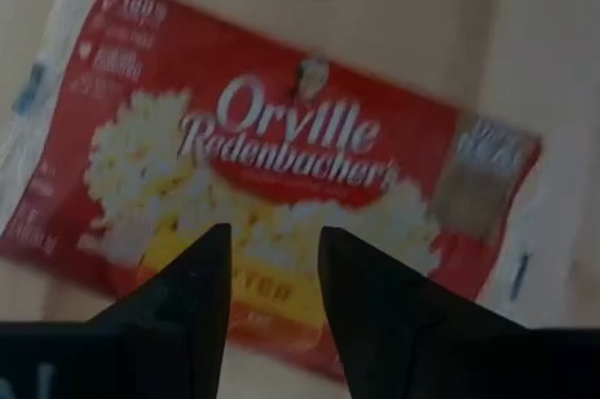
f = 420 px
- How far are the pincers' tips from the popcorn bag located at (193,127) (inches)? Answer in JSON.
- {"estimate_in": 1.9}
